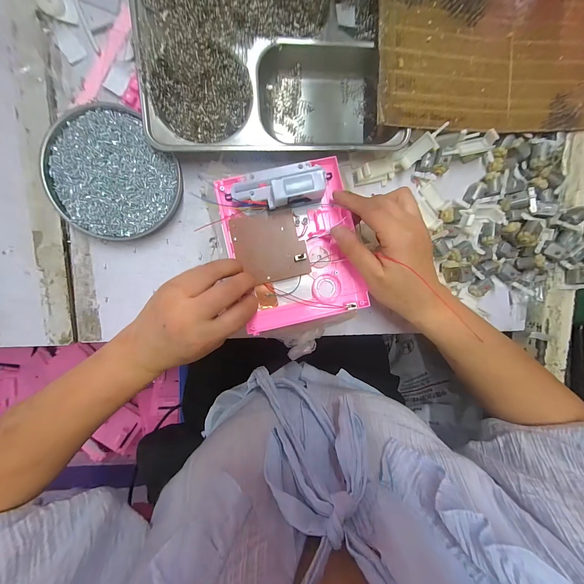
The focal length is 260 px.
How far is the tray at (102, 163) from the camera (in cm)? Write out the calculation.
Edges: (40, 174), (182, 174)
Actual size ≈ 15.6 cm
Size in the image = 182 − 40 = 142 px
Distance from the camera = focal length × actual size ÷ size in the image = 260 × 15.6 ÷ 142 = 28.6 cm
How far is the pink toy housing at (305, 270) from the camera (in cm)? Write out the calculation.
Edges: (271, 168), (304, 333)
Actual size ≈ 17.5 cm
Size in the image = √((304 − 271)² + (333 − 168)²) = 168 px
Distance from the camera = focal length × actual size ÷ size in the image = 260 × 17.5 ÷ 168 = 27.1 cm
